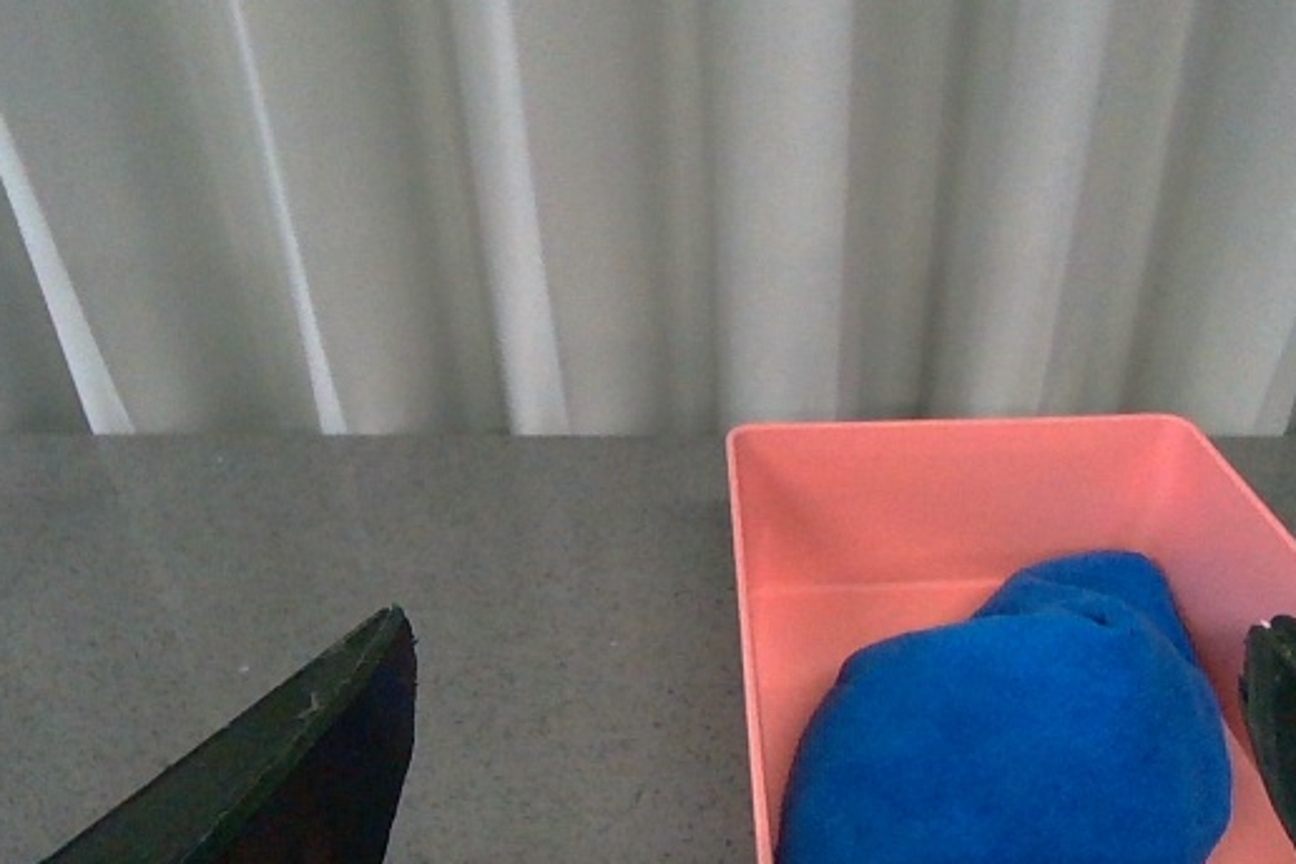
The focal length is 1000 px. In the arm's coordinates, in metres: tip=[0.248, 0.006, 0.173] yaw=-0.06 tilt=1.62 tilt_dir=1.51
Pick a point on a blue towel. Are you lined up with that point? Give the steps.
Blue towel: at (1005, 784)
Where the gripper would land if lowered straight down: below the picture
Offset right in the picture ≈ 0.082 m
Offset up in the picture ≈ 0.173 m
Picture right, in the arm's axes = (cos(yaw), sin(yaw)) = (cos(-0.06), sin(-0.06)) = (0.998, -0.060)
Picture up, in the arm's axes = (-sin(yaw), cos(yaw)) = (0.060, 0.998)
Move = offset right × picture right + offset up × picture up = 0.082 × (0.998, -0.060) + 0.173 × (0.060, 0.998) = (0.092, 0.168) m
Goal = tip + move = (0.248, 0.006) + (0.092, 0.168) = (0.340, 0.174) m
Length of the move = √(0.092² + 0.168²) = 0.192 m
Lined up (within 0.02 m)? 0.192 ≥ 0.02, so no
